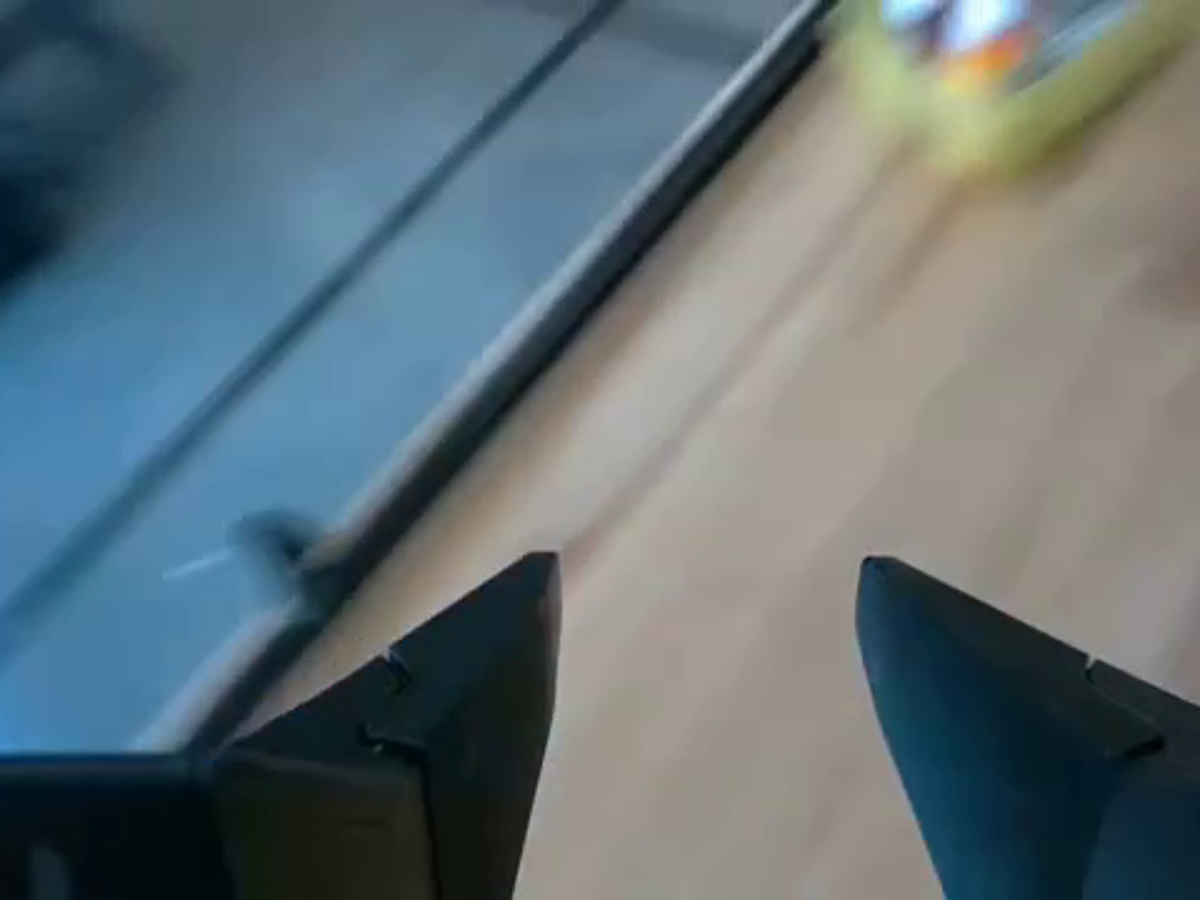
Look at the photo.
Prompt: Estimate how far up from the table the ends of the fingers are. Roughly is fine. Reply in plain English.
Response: The drop is 0.26 meters.

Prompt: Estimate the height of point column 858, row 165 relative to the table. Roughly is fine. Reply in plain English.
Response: It's 0.00 meters up.

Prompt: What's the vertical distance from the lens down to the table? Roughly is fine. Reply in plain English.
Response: It's 0.36 meters up.

